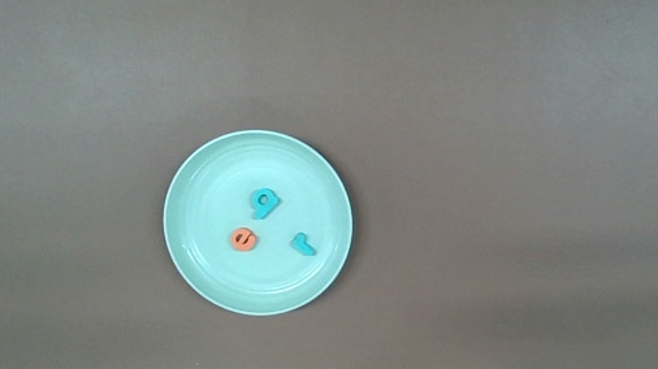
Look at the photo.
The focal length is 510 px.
### More than 3.7 inches wide: is that true of the round pale mint-green plate at 264,279? True or false?
True.

